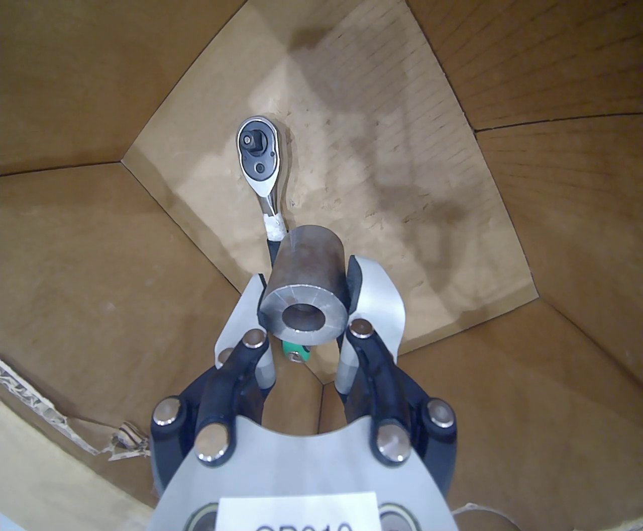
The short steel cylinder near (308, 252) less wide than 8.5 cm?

Yes

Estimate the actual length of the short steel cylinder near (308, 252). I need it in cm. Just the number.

5.8

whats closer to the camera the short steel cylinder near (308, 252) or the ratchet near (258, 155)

short steel cylinder

